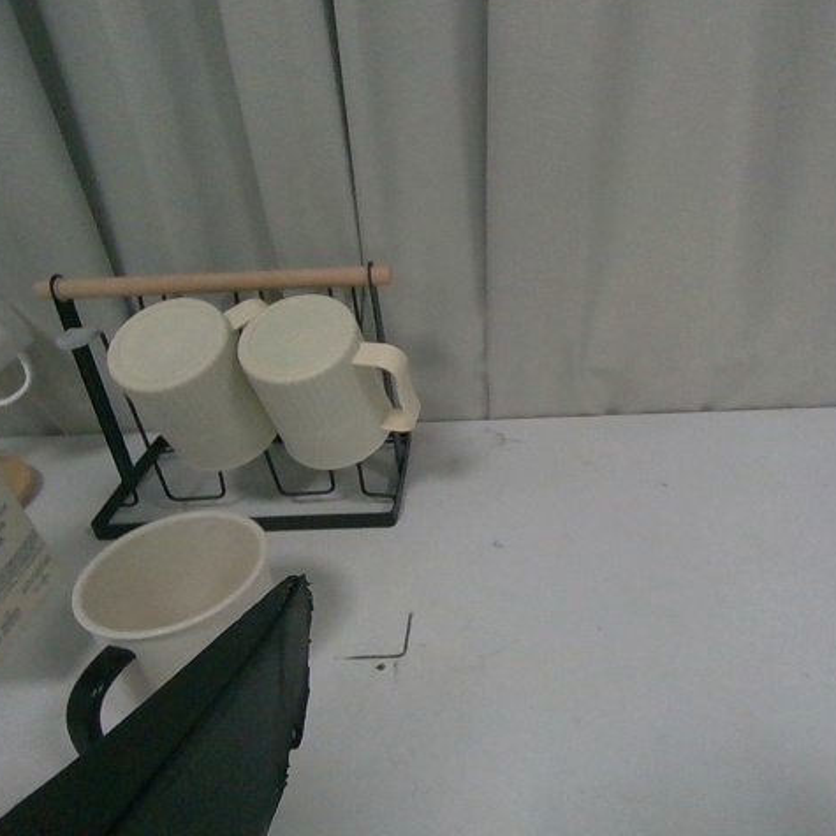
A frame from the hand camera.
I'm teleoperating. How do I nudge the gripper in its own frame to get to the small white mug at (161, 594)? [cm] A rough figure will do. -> 21 cm to the left, 21 cm down and 22 cm forward
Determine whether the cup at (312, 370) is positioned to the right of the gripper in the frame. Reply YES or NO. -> NO
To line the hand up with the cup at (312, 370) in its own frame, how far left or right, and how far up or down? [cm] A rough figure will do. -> 13 cm to the left and 11 cm down
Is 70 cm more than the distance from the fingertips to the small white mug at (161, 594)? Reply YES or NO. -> YES
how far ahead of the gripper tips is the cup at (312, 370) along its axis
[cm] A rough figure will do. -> 30 cm
